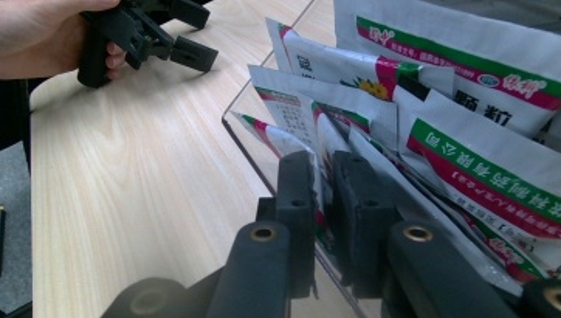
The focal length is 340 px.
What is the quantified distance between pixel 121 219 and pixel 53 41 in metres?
0.194

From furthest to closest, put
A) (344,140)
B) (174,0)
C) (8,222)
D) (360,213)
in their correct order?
1. (8,222)
2. (174,0)
3. (344,140)
4. (360,213)

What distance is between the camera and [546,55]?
72mm

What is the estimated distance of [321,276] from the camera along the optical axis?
176 mm

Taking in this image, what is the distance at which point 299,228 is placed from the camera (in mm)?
77

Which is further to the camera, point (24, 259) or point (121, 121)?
point (24, 259)

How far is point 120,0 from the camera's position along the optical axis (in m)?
0.281

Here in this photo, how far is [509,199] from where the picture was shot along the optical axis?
88mm

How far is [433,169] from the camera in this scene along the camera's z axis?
84 mm

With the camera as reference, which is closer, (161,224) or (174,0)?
(161,224)

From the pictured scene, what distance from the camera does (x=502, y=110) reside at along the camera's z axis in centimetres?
8.5

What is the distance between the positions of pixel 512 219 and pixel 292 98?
0.263ft

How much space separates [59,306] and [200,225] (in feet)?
0.305

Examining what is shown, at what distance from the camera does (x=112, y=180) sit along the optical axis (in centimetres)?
26.4

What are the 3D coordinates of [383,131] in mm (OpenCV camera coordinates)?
(29, -8, 92)

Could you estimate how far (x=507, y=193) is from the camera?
88 mm

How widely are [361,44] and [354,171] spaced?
0.047 metres

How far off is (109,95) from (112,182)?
0.127 m

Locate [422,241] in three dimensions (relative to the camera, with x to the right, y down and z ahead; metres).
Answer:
(0.028, 0.016, 0.065)

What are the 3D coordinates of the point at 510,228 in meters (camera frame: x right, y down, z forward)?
(0.055, 0.017, 0.077)

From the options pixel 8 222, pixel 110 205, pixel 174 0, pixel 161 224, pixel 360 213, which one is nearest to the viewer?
pixel 360 213

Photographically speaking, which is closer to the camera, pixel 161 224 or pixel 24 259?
pixel 161 224

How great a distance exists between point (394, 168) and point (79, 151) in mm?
292
